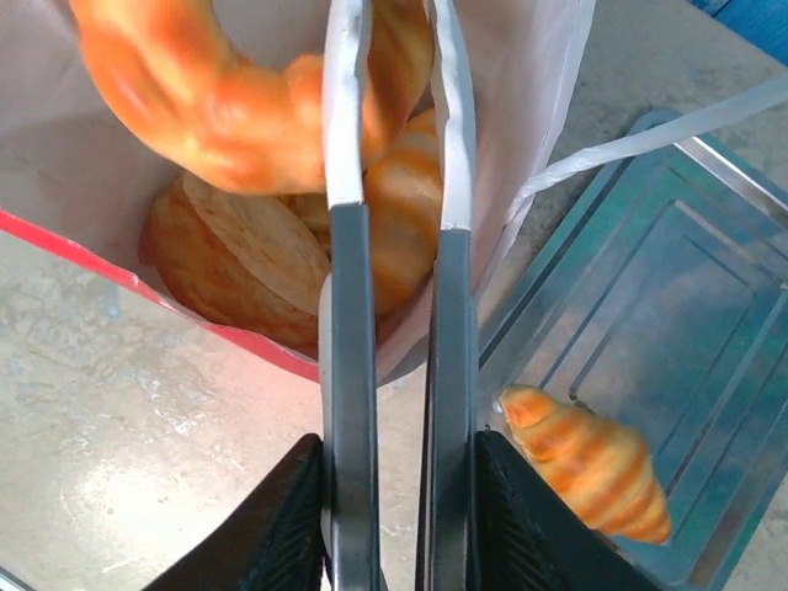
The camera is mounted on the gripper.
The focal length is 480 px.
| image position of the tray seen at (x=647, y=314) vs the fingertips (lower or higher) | higher |
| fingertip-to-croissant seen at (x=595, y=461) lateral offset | right: 133 mm |
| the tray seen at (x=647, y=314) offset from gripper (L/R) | right: 204 mm |
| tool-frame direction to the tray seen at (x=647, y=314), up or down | down |
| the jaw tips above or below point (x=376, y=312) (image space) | below |
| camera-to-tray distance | 398 mm |
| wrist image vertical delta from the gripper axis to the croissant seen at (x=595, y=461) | down: 180 mm |
